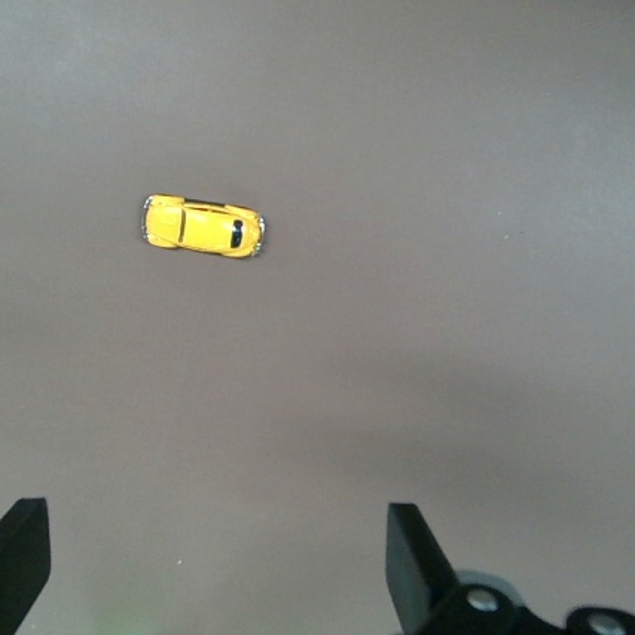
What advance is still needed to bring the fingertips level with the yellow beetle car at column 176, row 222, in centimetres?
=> 36.7cm
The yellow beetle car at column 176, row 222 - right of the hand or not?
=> no
